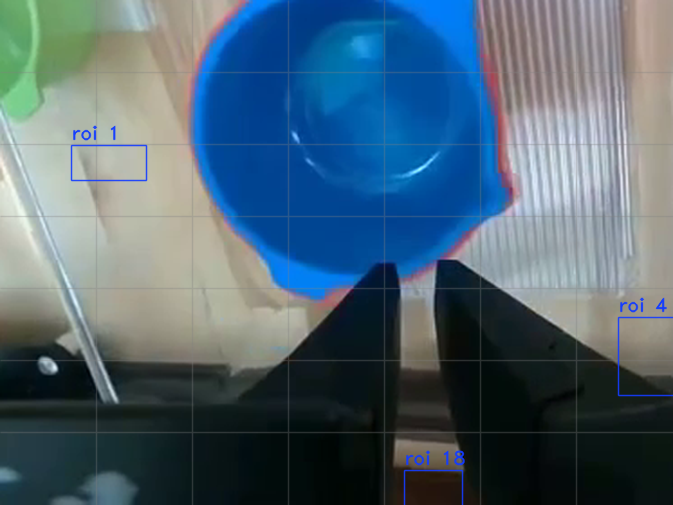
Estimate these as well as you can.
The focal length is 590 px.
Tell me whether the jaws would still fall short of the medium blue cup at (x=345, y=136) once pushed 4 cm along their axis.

yes

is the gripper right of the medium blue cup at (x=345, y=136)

yes

